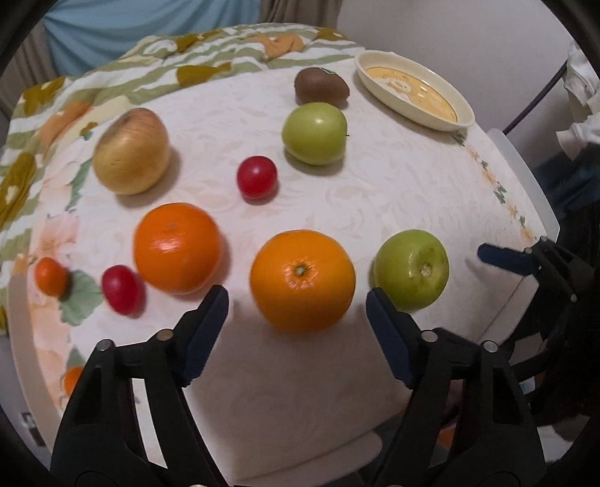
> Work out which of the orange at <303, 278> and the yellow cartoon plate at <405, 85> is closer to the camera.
the orange
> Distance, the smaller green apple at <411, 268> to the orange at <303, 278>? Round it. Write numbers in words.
six centimetres
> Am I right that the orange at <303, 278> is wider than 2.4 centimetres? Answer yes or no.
yes
